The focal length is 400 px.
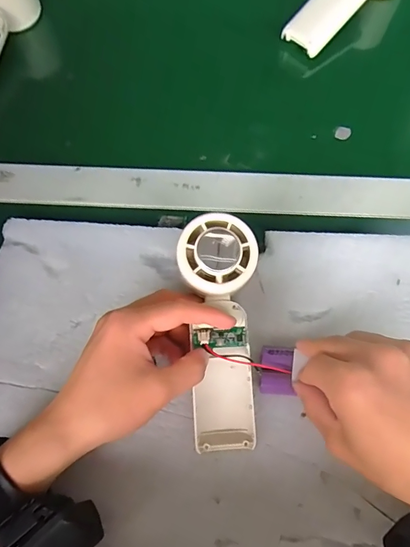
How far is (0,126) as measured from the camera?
0.475m

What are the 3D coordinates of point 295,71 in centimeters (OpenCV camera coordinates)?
(9.8, -21.2, 45.6)

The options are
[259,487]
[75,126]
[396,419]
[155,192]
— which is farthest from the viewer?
[75,126]

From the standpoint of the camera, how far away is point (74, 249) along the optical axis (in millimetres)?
348

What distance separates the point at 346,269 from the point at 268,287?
2.57 inches

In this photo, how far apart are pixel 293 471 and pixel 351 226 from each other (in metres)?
0.207

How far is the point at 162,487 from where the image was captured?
0.268 meters

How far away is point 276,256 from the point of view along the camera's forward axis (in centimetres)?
33.8

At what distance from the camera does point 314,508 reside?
256 millimetres

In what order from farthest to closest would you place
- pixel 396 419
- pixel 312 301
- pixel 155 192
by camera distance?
pixel 155 192, pixel 312 301, pixel 396 419

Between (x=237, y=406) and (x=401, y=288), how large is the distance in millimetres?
163

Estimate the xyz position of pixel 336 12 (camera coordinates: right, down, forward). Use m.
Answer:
(0.131, -0.251, 0.426)

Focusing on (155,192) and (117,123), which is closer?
(155,192)

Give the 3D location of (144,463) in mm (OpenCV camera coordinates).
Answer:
(-44, 138, 275)

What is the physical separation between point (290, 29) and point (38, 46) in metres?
0.285

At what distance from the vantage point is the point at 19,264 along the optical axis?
0.343 metres

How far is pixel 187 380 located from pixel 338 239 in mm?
177

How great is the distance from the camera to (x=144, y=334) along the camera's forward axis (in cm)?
25.2

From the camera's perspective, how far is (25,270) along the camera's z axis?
0.340 metres

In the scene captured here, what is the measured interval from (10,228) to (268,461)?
11.30 inches

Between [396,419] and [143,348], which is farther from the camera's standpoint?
[143,348]

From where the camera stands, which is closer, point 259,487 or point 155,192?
point 259,487

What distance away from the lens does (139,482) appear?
26.9 cm
